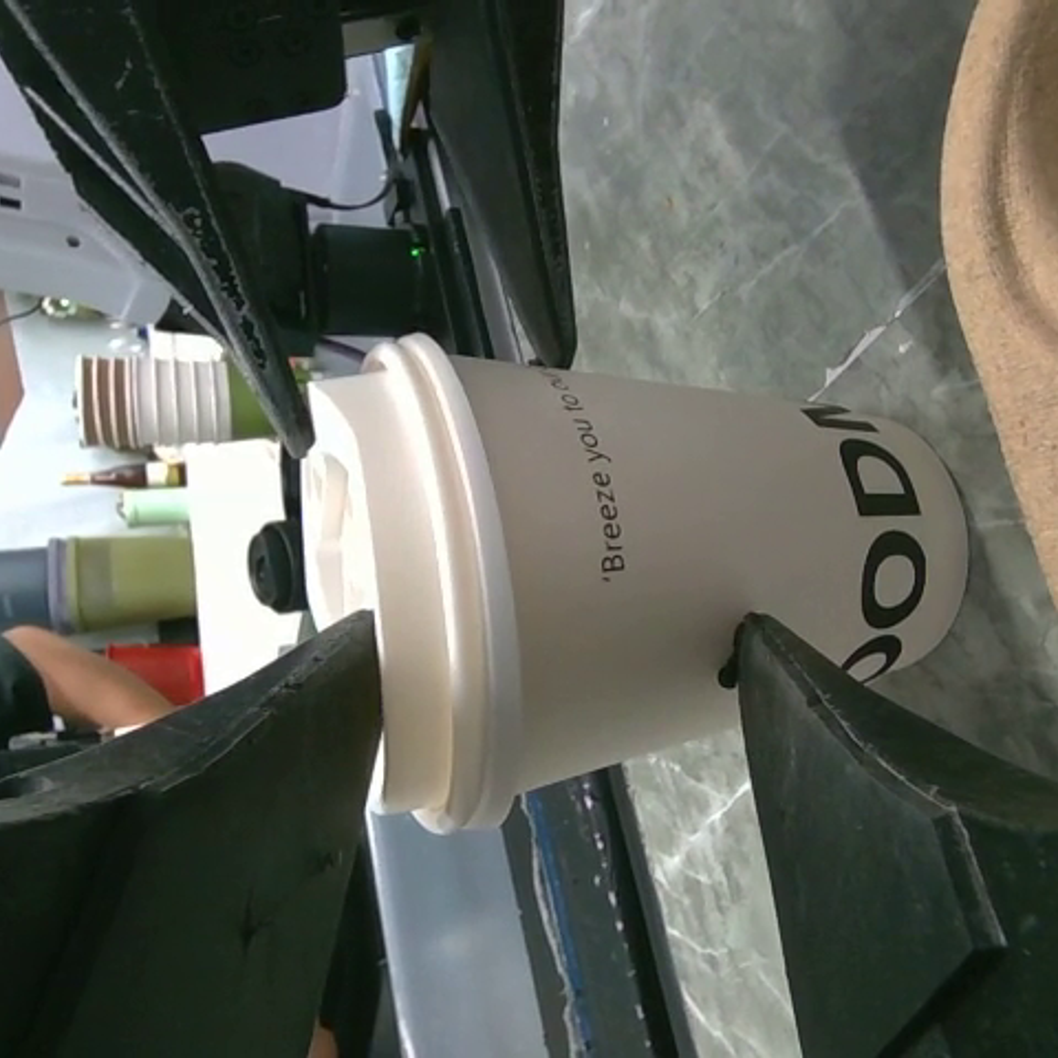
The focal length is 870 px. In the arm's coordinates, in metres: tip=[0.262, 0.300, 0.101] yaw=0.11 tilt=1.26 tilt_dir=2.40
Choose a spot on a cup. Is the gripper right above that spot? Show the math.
Cup: at (688, 574)
Going straight down, the gripper lands at: (941, 596)
Offset right in the picture ≈ 0.015 m (as if seen from straight overhead; perspective puts the point's pixel left of the landing spot)
Offset up in the picture ≈ 0.010 m
Picture right, in the arm's axes = (cos(yaw), sin(yaw)) = (cos(0.11), sin(0.11)) = (0.994, 0.110)
Picture up, in the arm's axes = (-sin(yaw), cos(yaw)) = (-0.110, 0.994)
Move = offset right · picture right + offset up · picture up = 0.015 · (0.994, 0.110) + 0.010 · (-0.110, 0.994) = (0.014, 0.012) m
Goal = tip + move = (0.262, 0.300) + (0.014, 0.012) = (0.276, 0.312) m
Length of the move = √(0.014² + 0.012²) = 0.018 m
Lined up (within 0.02 m)? 0.018 < 0.02, so yes
